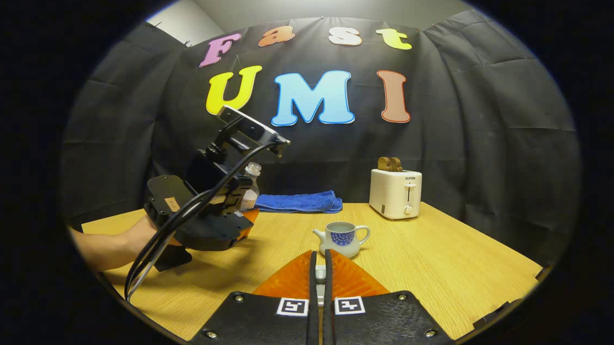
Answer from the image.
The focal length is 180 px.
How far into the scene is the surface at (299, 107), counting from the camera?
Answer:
approximately 27.4 inches
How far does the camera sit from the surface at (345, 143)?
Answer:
approximately 27.3 inches
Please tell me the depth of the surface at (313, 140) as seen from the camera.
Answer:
approximately 27.7 inches
